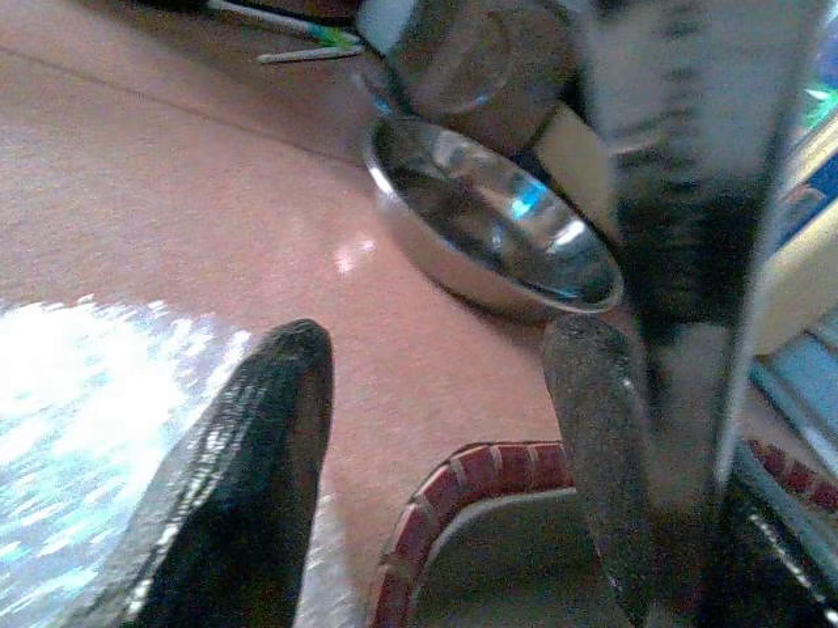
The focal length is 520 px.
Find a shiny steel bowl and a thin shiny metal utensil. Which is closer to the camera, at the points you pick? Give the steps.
Shiny steel bowl: at (490, 234), depth ≈ 32.7 cm
Thin shiny metal utensil: at (697, 79), depth ≈ 4.7 cm
Depths: 4.7 < 32.7
Closer to the camera: thin shiny metal utensil
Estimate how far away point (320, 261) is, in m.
0.228
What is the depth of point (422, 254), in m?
0.253
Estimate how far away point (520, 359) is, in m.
0.252
